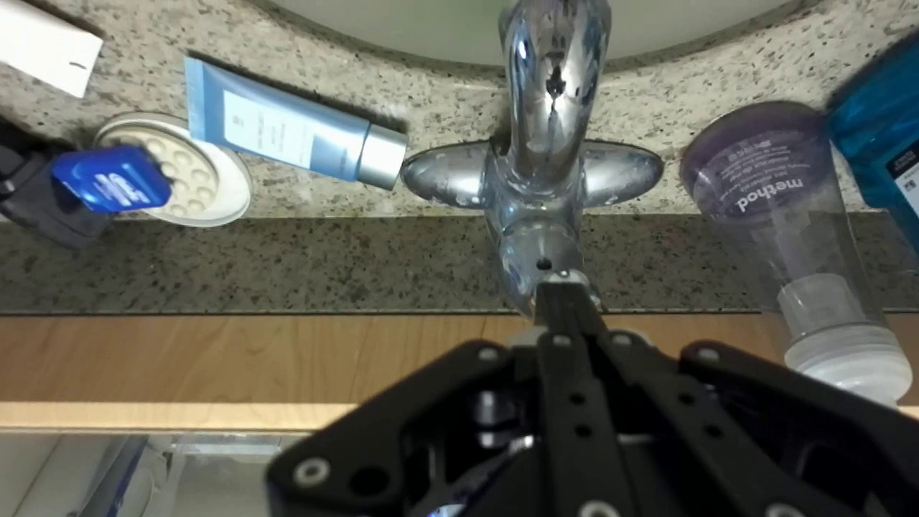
In camera coordinates, the blue box has a depth of 0.297 m.
For the blue tube versus the round white dish, closer to the camera is the blue tube.
The length of the blue tube is about 0.119 m.
